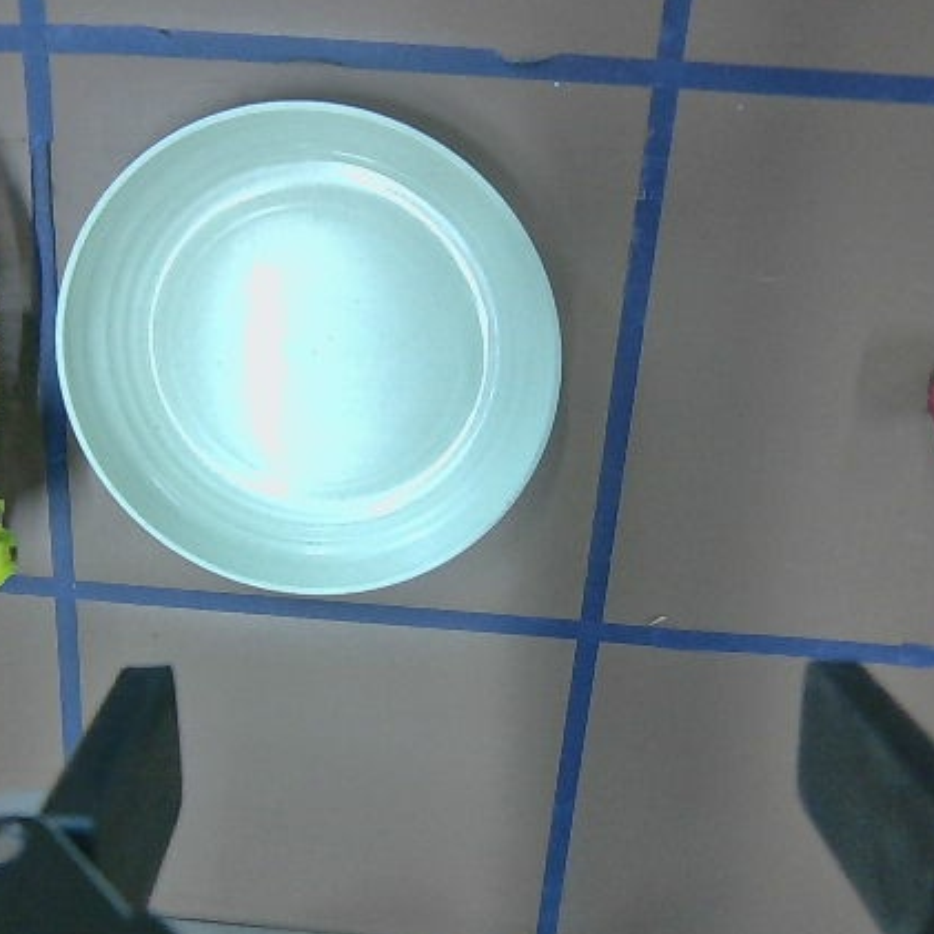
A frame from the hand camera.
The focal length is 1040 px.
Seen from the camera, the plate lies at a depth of 16.5 inches.
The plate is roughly 7.7 inches across.
